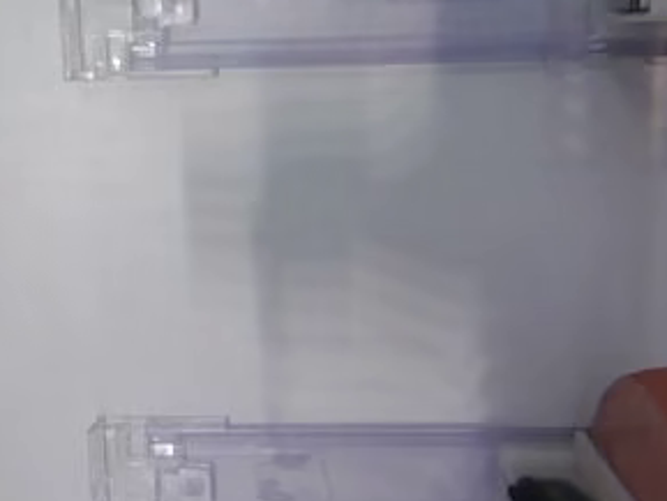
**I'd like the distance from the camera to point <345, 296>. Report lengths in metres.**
0.293

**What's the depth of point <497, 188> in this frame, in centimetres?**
28.9

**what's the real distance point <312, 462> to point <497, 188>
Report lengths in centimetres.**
8.7

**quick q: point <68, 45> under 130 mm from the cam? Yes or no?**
no

